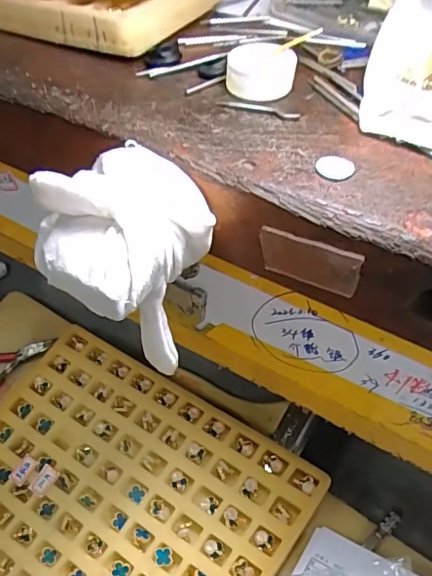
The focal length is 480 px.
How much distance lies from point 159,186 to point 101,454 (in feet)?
0.775

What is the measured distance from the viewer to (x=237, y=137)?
0.765 feet

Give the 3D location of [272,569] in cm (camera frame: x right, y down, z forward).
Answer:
(3.9, 19.4, 29.6)

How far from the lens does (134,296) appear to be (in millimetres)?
197

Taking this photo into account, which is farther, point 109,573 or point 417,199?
point 109,573

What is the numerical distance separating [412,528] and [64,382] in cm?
30.2

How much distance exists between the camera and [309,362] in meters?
0.273

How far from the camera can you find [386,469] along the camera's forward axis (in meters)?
0.362

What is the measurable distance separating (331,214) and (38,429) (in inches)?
11.69

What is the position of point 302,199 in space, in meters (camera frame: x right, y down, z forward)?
(0.032, -0.031, 0.204)

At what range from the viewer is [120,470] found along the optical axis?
0.349 metres

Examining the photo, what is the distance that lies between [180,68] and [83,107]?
5.9 cm

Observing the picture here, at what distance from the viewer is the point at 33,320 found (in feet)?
1.516

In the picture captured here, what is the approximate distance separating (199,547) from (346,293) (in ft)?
0.708

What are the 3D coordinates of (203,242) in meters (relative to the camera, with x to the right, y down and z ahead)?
(-0.007, -0.016, 0.215)

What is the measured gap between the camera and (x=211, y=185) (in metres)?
0.219

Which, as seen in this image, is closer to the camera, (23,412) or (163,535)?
(163,535)

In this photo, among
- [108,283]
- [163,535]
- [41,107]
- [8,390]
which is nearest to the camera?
[108,283]

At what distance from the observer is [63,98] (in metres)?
0.254

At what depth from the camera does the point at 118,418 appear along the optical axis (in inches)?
14.73

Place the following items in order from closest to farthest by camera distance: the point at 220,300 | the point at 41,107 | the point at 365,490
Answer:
the point at 41,107
the point at 220,300
the point at 365,490

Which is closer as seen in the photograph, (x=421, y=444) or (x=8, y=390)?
(x=421, y=444)

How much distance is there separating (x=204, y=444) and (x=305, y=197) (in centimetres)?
22.1
